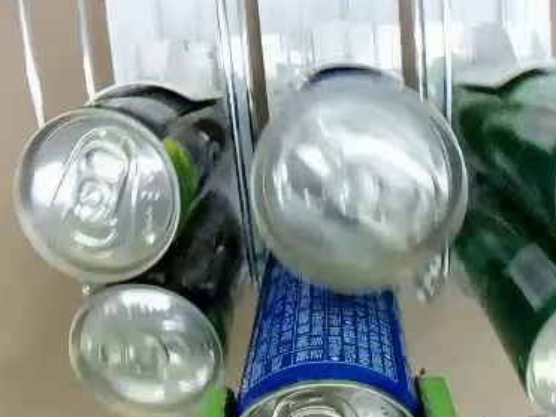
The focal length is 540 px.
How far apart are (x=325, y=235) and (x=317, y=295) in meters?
0.04

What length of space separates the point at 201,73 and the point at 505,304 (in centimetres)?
16.6

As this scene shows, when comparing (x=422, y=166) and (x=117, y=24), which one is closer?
(x=422, y=166)

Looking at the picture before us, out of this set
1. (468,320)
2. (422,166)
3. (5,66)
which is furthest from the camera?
(468,320)

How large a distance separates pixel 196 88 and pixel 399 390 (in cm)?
17.2

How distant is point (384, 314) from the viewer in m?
0.16

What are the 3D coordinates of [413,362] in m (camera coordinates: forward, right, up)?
(0.303, 0.080, -0.090)

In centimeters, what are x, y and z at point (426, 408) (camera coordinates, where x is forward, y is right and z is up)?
(12.5, 3.7, -5.0)

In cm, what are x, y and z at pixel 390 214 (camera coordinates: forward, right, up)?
(12.4, 2.6, -0.1)

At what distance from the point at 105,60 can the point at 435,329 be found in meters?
0.23

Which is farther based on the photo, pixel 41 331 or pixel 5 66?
pixel 41 331

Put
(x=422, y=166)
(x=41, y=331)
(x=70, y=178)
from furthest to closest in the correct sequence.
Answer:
(x=41, y=331), (x=70, y=178), (x=422, y=166)

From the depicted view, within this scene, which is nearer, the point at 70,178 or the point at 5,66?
the point at 70,178

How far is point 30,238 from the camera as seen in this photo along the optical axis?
156 mm

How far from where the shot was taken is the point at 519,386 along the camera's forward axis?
0.30m

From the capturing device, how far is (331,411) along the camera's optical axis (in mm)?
124

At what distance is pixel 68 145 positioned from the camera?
14.7 centimetres

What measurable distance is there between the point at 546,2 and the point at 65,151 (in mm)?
224

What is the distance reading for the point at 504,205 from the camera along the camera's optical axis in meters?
0.20

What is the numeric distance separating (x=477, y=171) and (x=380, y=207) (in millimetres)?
119

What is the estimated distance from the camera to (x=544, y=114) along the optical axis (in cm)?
13.9

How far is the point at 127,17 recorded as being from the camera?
0.24m

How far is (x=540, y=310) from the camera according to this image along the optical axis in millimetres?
140
